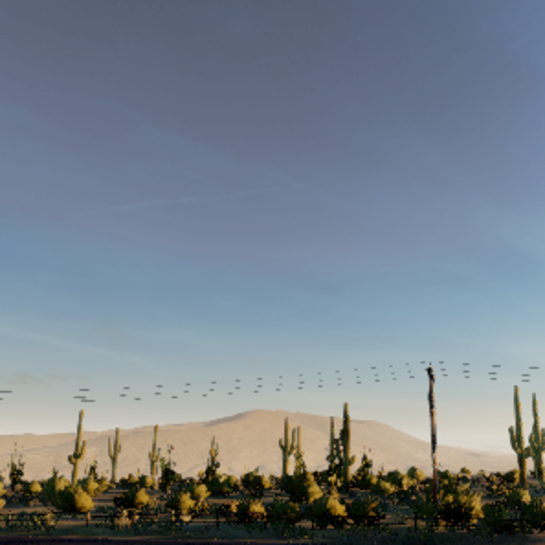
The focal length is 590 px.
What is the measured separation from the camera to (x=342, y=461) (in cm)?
5492

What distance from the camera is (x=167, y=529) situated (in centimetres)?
2954

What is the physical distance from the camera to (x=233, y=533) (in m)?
28.8

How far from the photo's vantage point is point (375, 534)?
2656 cm

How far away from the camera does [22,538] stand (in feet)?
95.3

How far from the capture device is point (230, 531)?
2919 centimetres

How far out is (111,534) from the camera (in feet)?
99.0

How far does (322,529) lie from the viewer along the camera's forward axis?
28.5m

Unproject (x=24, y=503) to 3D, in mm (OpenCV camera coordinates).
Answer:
(-19606, 19117, 47950)

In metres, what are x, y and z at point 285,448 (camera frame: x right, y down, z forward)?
(1.78, 20.99, 66.51)

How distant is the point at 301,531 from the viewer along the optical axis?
89.6ft
